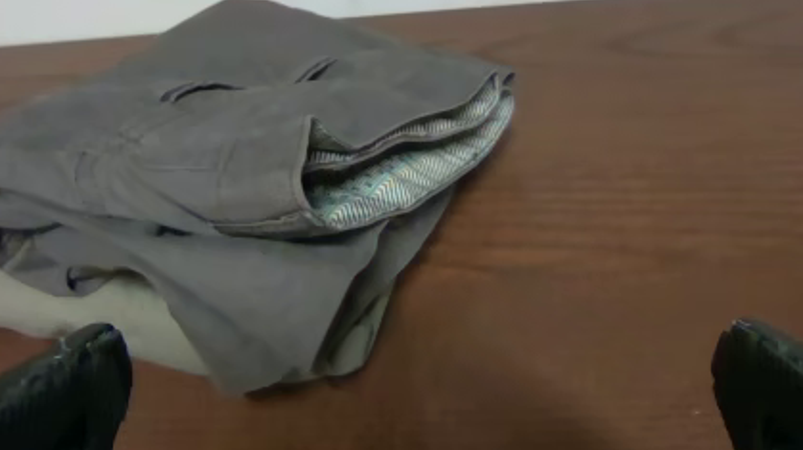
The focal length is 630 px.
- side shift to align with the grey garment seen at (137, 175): Left: 11.7 cm.
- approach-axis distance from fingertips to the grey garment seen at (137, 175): 15.0 cm.
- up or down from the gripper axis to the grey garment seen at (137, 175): Down.
